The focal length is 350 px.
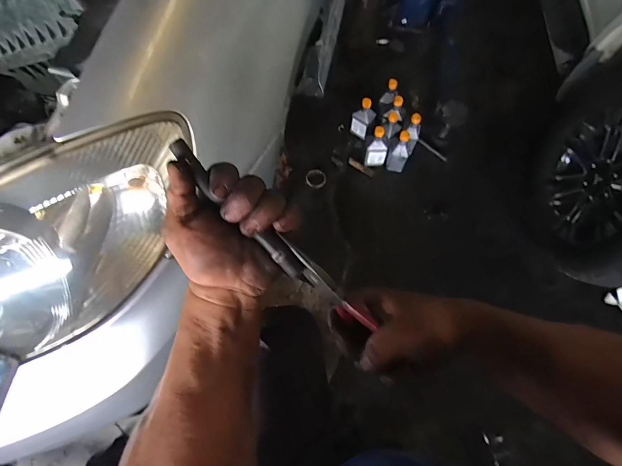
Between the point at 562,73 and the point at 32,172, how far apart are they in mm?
2070

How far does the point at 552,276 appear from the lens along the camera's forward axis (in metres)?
1.488

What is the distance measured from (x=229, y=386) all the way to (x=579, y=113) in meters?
1.726

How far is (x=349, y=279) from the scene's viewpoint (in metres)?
1.485

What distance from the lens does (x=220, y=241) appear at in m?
0.286

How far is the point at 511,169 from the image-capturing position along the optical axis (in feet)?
5.420

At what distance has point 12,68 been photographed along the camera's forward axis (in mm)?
579

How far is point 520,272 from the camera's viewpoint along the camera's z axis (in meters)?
1.587

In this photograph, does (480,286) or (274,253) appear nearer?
(274,253)

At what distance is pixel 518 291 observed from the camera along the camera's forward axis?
1.611 metres

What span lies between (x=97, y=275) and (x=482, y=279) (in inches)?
66.56

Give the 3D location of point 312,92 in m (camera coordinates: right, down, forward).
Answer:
(0.005, -0.521, 1.284)

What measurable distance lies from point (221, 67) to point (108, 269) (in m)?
0.348

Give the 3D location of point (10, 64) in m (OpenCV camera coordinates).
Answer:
(-0.506, -0.284, 0.578)

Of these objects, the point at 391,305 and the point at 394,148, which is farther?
the point at 394,148

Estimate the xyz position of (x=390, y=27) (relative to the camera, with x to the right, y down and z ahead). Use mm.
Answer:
(505, -1313, 2214)

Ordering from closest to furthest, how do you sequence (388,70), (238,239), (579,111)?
(238,239)
(579,111)
(388,70)

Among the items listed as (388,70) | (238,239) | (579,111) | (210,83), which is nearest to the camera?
(238,239)

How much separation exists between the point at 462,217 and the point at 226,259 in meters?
1.674

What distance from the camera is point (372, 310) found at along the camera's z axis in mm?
320

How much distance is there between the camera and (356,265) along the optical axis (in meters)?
1.546

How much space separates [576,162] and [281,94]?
137.8 centimetres

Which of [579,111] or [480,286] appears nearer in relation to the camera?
[579,111]
